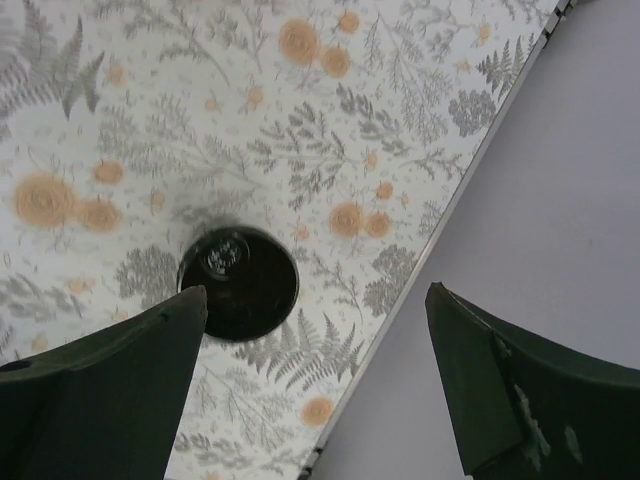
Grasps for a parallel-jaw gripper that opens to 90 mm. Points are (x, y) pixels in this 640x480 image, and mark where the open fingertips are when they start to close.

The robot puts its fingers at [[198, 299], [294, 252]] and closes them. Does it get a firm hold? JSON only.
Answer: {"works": true}

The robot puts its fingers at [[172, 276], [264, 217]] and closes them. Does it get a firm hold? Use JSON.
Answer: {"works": true}

